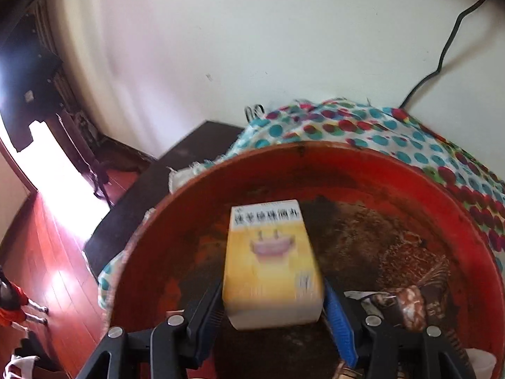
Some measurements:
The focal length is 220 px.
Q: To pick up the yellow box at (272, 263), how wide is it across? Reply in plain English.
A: About 0.047 meters, judging by the image.
